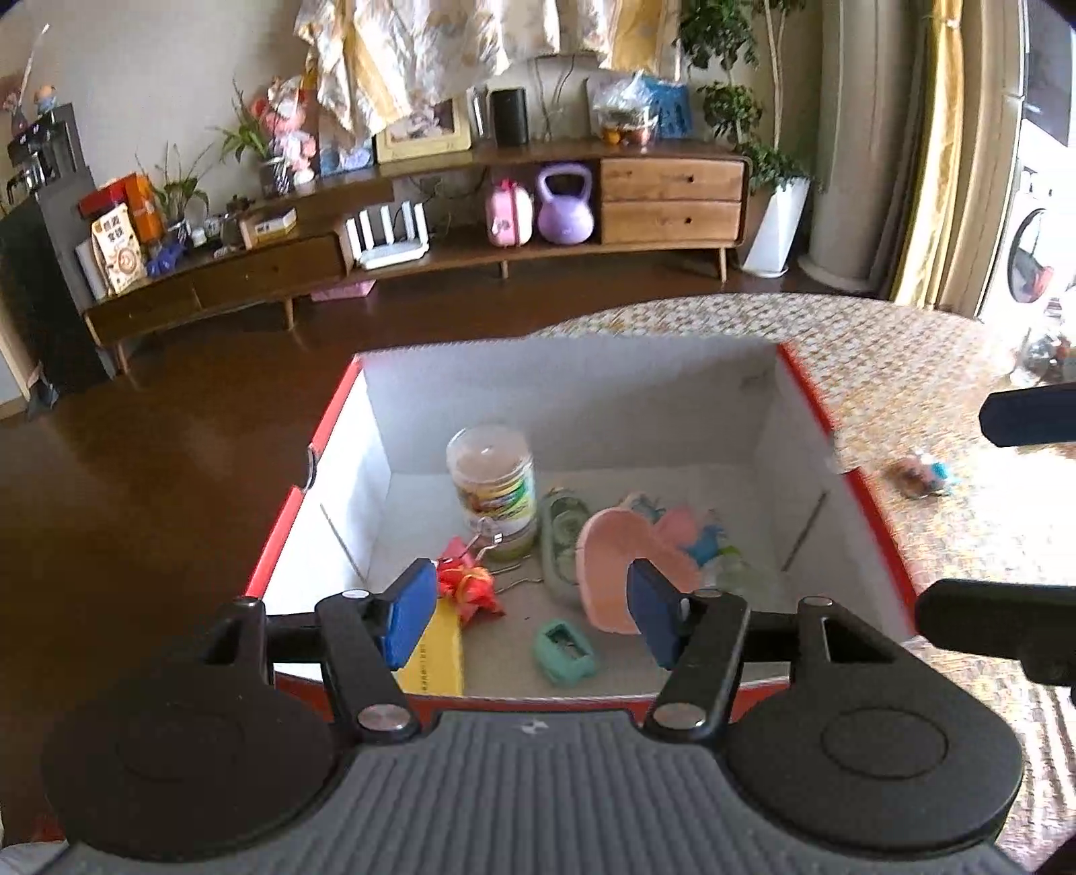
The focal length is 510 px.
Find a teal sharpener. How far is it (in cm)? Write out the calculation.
Pixel: (564, 650)
Edge pixels: (539, 666), (588, 639)
Span in the image = sqrt((588 - 539)^2 + (666 - 639)^2) = 56 px
Physical span ≈ 2.9 cm
Distance = focal length * physical span / span in the image = 510 * 2.9 / 56 = 26.4 cm
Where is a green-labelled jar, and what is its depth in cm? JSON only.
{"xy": [493, 491], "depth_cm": 26.5}
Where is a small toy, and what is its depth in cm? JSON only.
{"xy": [922, 471], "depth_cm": 32.5}
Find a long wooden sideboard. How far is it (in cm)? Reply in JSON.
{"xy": [471, 250], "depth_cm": 160.4}
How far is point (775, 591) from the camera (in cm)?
27.8
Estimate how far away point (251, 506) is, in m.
1.092
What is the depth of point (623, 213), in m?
1.487
